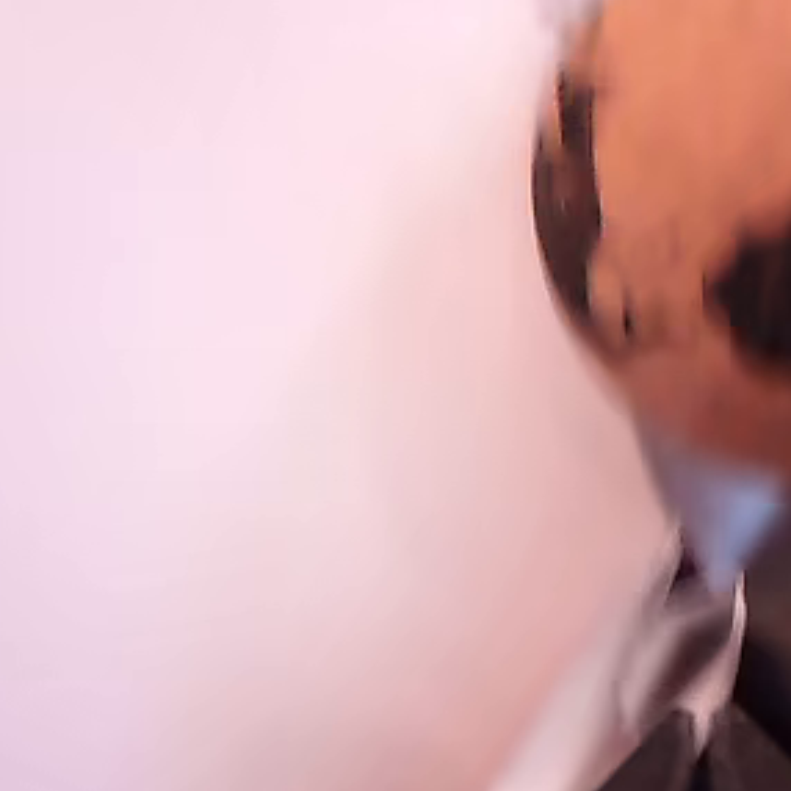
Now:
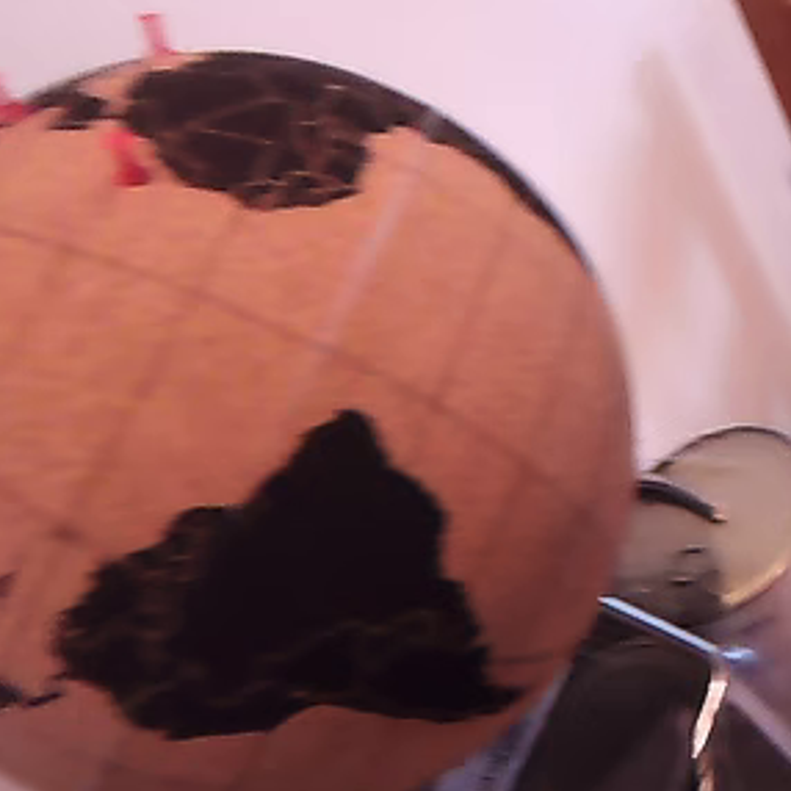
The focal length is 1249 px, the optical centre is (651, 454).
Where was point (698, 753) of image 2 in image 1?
on the gripper
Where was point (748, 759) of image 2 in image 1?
on the gripper
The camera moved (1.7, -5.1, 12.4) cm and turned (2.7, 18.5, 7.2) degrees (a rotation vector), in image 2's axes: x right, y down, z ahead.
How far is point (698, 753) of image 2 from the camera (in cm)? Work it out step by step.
Same point in image 1: it moves with the camera, so can't triangulate
Estimated depth ≈ 11.9 cm
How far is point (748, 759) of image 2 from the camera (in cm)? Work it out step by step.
Same point in image 1: it moves with the camera, so can't triangulate
Estimated depth ≈ 11.7 cm
